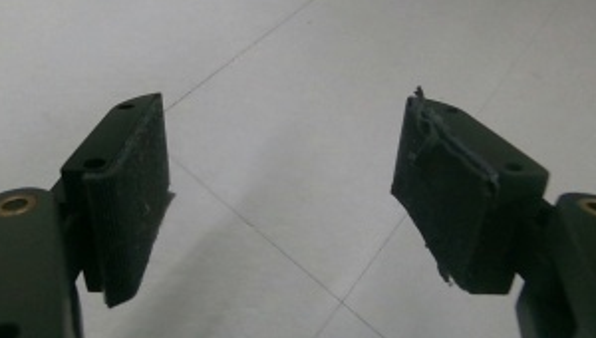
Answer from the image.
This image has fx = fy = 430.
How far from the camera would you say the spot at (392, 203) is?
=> About 15.8 centimetres.
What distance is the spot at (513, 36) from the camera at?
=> About 21.9 centimetres.
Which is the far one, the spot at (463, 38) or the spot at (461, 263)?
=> The spot at (463, 38).
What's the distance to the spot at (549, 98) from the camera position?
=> About 20.1 centimetres.
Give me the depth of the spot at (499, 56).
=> About 21.0 centimetres.
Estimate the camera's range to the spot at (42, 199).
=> About 7.1 centimetres.
